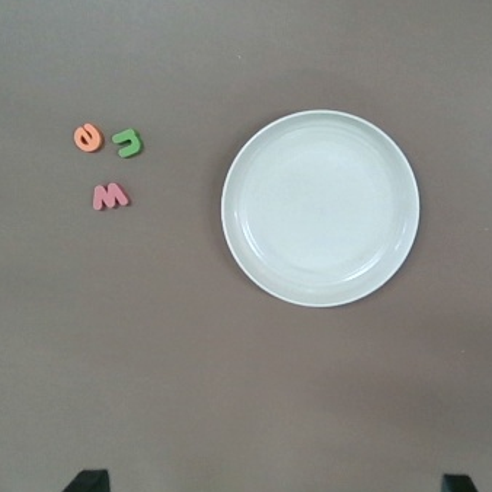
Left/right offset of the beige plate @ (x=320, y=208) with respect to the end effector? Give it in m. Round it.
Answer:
right 0.02 meters
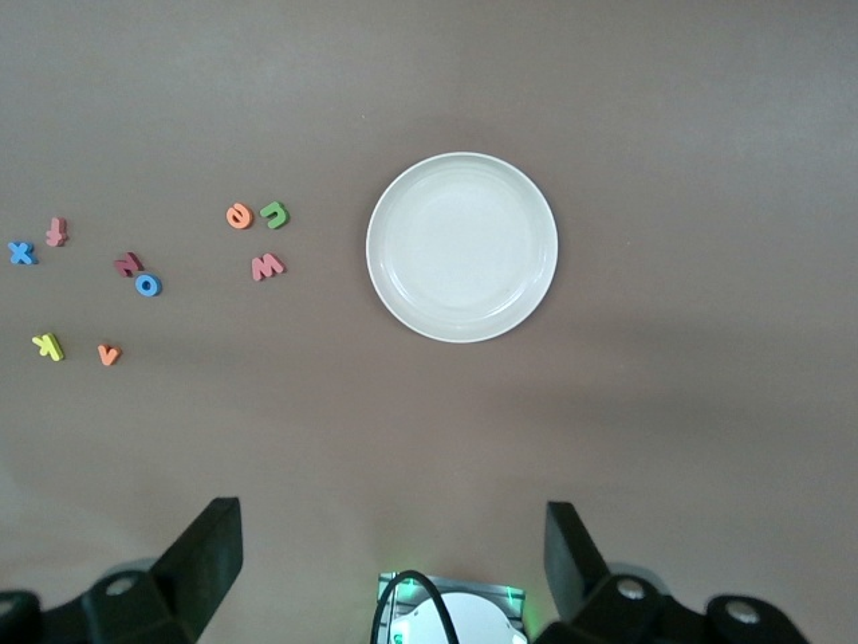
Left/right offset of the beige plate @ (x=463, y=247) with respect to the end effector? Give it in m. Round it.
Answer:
right 0.05 meters
